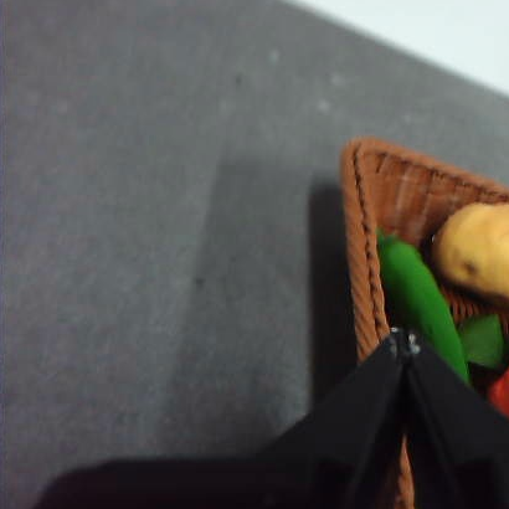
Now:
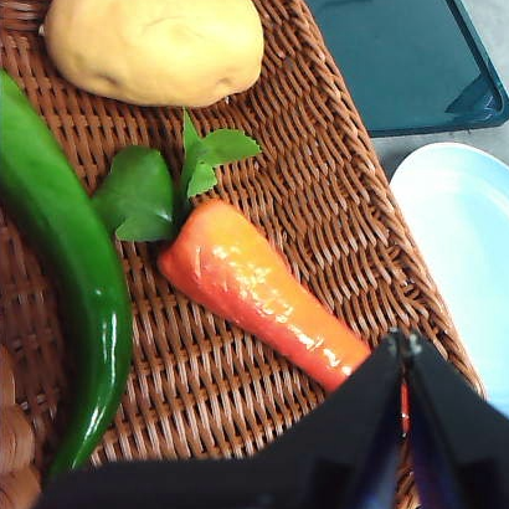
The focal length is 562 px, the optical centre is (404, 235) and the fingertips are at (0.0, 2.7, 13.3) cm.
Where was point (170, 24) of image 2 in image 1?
out of view
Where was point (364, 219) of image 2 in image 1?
out of view
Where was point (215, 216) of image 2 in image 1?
out of view
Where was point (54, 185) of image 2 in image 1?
[439, 309]
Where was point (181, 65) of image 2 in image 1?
out of view
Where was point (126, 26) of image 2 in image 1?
[491, 232]
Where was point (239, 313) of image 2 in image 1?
out of view
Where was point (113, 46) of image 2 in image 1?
[480, 244]
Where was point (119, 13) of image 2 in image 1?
[488, 224]
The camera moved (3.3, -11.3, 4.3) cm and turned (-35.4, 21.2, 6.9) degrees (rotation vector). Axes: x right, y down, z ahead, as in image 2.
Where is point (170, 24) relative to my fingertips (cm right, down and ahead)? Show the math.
Match in image 1: out of view, so can't triangulate
Depth: about 23.3 cm
Right of the camera = (x - centre x) * depth / focal length = (170 - 404) * 23.3 / 562 = -9.7 cm
Down from the camera = (y - centre y) * depth / focal length = (24 - 235) * 23.3 / 562 = -8.7 cm
Offset = (right, down, depth) - fingertips = (-9.7, -8.7, 23.3) - (0.0, 2.7, 13.3) = (-9.7, -11.4, 10.0) cm
Is that point where the fingertips would close? no
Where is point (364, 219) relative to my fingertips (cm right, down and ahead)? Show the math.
Match in image 1: out of view, so can't triangulate
Depth: about 28.1 cm
Right of the camera = (x - centre x) * depth / focal length = (364 - 404) * 28.1 / 562 = -2.0 cm
Down from the camera = (y - centre y) * depth / focal length = (219 - 235) * 28.1 / 562 = -0.8 cm
Offset = (right, down, depth) - fingertips = (-2.0, -0.8, 28.1) - (0.0, 2.7, 13.3) = (-2.0, -3.5, 14.8) cm
Is that point where the fingertips would close? no
